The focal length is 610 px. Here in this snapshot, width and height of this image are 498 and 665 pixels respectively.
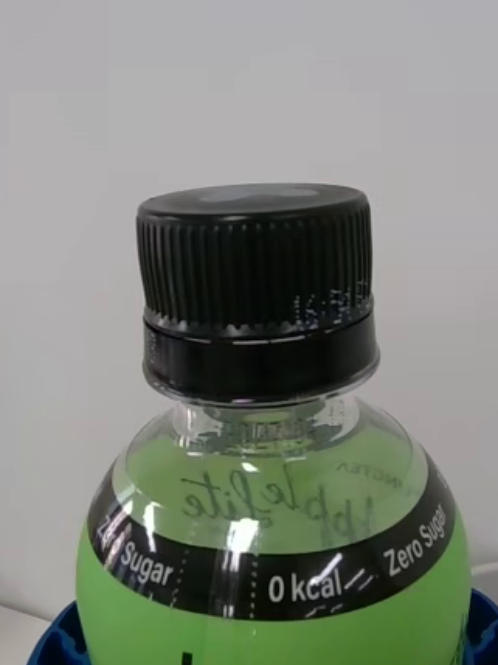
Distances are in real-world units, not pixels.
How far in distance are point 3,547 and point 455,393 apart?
22.75 inches

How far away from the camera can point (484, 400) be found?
35.6 cm

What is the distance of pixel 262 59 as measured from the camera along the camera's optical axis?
1.164ft

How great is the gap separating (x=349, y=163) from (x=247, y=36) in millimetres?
90

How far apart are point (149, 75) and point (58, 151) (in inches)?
3.67

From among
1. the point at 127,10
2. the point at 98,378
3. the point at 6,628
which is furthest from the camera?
the point at 6,628

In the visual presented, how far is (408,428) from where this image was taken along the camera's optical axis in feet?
1.28

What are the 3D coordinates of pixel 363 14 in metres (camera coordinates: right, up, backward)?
(0.059, 0.160, -0.322)

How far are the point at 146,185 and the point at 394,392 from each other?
0.21 metres

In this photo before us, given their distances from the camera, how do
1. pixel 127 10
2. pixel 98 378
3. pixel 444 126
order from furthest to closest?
pixel 98 378 → pixel 127 10 → pixel 444 126

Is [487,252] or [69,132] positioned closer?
[487,252]

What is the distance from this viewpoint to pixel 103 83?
41.2 cm

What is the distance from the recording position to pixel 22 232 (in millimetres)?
481

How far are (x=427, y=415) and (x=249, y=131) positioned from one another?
20.4cm

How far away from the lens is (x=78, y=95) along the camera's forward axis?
0.42 metres

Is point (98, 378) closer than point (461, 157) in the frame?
No

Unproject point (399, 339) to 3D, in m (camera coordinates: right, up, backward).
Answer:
(0.091, -0.005, -0.368)

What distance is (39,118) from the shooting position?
0.44m

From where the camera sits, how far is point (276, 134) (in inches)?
14.38

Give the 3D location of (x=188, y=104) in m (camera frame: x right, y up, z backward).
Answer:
(-0.036, 0.137, -0.388)

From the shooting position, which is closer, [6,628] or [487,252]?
[487,252]

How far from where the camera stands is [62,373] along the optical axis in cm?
51.9

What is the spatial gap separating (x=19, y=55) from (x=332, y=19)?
224mm
